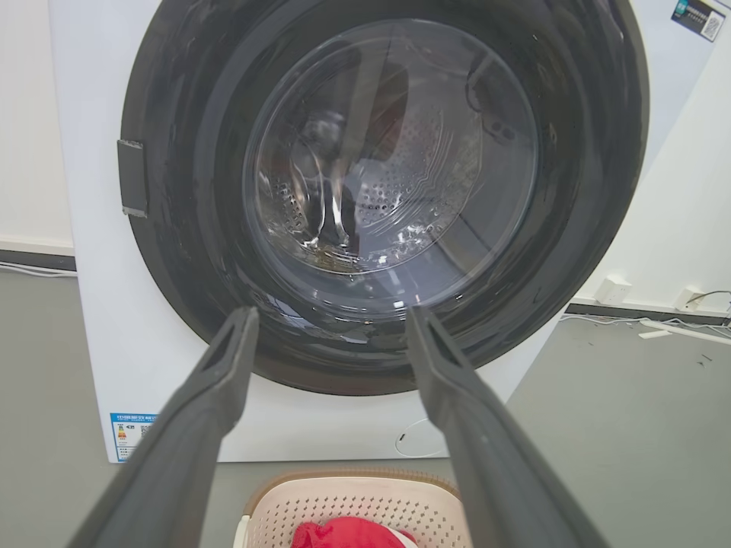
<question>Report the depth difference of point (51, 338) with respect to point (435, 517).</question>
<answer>195 mm</answer>
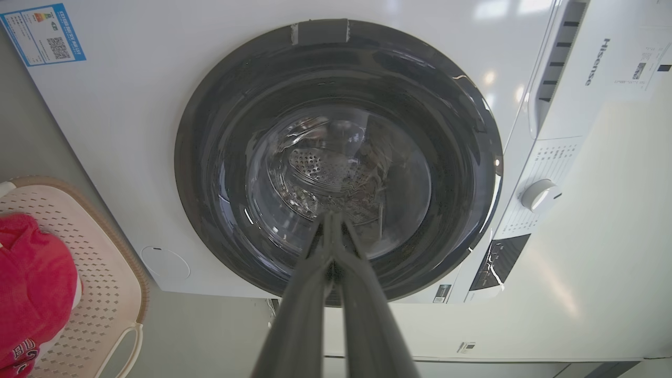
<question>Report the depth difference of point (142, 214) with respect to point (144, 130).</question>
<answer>105 mm</answer>
